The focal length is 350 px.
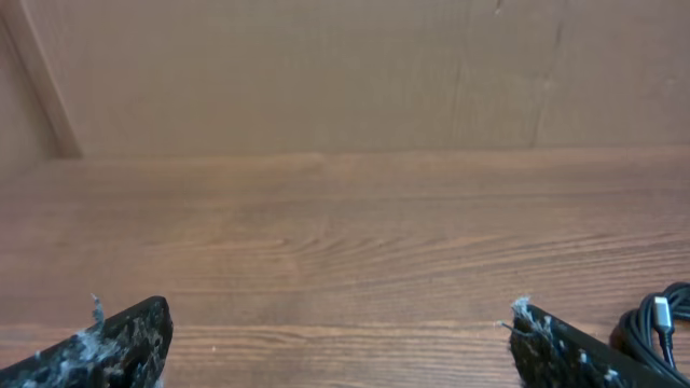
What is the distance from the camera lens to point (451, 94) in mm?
578

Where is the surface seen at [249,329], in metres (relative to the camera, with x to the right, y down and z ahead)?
(-0.083, 0.116, 0.302)

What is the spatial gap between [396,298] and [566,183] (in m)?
0.34

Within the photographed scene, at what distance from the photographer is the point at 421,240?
15.70 inches

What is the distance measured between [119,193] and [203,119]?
18.0 cm

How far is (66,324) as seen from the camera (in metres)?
0.31

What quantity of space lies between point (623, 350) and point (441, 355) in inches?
5.34

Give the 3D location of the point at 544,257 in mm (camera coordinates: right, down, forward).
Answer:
(209, 65, 365)

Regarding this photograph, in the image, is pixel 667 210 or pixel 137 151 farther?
pixel 137 151

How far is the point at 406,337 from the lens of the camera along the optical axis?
0.29 m

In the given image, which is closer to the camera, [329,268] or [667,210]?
[329,268]

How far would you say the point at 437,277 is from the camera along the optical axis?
1.136ft

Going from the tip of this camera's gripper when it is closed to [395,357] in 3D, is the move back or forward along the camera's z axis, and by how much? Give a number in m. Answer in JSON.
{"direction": "forward", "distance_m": 0.178}

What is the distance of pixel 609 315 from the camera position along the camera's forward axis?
29.8 centimetres

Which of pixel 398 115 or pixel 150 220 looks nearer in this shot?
pixel 150 220

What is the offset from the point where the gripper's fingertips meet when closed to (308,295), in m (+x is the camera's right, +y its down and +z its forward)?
(-0.034, 0.062, 0.237)

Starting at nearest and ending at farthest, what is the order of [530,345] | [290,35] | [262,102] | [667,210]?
1. [530,345]
2. [667,210]
3. [290,35]
4. [262,102]

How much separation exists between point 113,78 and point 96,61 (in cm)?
3.3

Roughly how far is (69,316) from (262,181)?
0.940 ft

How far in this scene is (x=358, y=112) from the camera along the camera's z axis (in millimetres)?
596

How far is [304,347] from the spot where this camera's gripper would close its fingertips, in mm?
211

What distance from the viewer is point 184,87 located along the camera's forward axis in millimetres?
582

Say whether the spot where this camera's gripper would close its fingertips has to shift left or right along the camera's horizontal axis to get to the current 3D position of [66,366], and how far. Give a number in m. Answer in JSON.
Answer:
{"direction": "left", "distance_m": 0.048}

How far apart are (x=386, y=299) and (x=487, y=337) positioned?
90 mm

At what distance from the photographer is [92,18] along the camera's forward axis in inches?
20.98

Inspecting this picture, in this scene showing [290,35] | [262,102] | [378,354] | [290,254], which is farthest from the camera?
[262,102]

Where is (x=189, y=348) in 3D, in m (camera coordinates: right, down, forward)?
(-0.129, 0.127, 0.286)
